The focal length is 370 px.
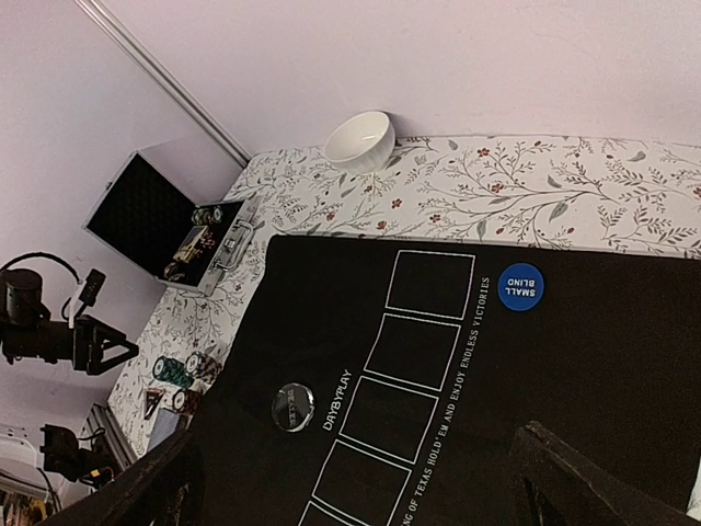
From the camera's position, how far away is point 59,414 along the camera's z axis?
644 millimetres

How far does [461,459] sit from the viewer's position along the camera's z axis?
297 millimetres

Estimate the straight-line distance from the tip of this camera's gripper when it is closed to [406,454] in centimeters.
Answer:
27.4

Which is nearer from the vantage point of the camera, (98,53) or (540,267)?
(540,267)

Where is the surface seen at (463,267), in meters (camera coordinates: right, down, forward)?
(0.121, 0.007, 0.393)

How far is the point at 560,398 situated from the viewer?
10.94 inches

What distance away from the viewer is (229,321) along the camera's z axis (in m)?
0.586

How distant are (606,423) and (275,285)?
0.464 metres

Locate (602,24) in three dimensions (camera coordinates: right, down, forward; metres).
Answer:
(0.257, -0.242, 0.268)

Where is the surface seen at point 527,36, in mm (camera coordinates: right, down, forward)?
(196, -251, 333)

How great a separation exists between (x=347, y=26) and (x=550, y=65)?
269mm

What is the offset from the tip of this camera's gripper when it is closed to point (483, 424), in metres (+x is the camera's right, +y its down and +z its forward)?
(0.119, 0.097, 0.211)

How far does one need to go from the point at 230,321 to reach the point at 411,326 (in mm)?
323

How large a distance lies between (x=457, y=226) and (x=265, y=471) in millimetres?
381

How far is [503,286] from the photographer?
0.359 meters

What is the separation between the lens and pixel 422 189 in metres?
0.515

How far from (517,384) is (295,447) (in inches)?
10.06

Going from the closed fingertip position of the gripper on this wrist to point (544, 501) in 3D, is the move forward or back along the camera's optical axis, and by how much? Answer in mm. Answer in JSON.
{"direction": "back", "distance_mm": 18}

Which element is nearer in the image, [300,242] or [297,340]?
[297,340]

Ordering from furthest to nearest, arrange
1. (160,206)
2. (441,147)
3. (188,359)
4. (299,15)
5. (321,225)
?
(160,206) > (321,225) > (441,147) > (188,359) > (299,15)

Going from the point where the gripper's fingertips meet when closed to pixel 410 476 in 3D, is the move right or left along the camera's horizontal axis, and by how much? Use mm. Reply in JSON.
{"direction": "right", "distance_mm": 54}

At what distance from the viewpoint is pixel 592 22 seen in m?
0.274

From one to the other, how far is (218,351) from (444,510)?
41.8cm

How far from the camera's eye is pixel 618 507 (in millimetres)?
47

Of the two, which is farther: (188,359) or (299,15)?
(188,359)

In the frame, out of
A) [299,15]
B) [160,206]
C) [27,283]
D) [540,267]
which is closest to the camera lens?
[540,267]

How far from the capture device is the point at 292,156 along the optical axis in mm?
782
